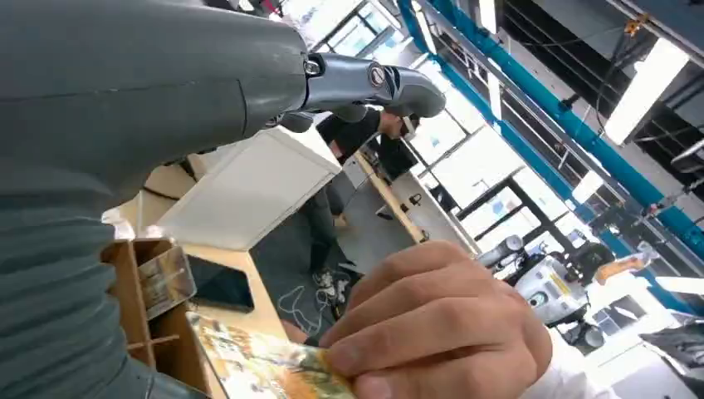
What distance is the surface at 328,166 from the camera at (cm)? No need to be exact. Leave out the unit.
64
